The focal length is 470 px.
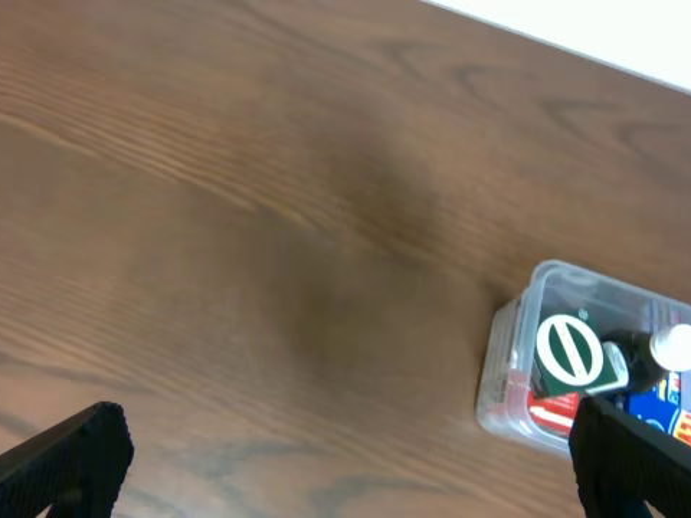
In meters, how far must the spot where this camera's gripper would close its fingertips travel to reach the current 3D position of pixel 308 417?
0.301

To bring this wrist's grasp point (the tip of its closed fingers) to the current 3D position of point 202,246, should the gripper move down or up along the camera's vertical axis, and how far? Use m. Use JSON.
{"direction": "up", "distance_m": 0.045}

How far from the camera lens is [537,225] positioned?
47.6cm

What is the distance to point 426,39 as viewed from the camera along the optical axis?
0.547 metres

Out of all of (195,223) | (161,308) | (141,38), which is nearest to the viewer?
(161,308)

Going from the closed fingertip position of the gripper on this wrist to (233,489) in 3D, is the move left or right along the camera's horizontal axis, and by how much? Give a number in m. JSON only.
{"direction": "left", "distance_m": 0.083}

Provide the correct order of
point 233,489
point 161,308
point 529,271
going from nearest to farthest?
point 233,489 < point 161,308 < point 529,271

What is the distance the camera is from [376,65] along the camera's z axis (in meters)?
0.522

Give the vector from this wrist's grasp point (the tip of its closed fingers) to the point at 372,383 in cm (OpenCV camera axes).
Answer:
(2.5, 7.1, 30.1)

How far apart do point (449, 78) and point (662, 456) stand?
522mm

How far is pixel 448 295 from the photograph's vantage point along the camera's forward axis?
0.435 metres

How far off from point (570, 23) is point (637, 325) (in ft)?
1.223

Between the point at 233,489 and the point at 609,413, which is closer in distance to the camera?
the point at 609,413

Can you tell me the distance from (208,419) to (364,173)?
0.880ft

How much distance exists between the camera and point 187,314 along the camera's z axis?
0.395m

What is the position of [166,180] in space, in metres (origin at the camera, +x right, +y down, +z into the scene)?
(-0.169, -0.074, 0.436)

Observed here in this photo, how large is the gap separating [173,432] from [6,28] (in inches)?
17.59

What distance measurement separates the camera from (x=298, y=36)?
1.712 feet

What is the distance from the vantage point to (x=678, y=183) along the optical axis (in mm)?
522

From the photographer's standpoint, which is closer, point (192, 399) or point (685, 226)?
point (192, 399)

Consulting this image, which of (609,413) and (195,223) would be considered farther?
(195,223)

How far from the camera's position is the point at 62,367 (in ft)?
1.200

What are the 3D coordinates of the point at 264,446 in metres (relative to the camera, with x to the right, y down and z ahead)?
(-0.064, 0.148, 0.366)

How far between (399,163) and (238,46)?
0.718ft

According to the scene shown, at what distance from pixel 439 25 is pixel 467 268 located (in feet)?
1.014

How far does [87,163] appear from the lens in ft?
1.415

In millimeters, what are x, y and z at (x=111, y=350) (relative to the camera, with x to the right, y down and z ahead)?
(-191, 74, 376)
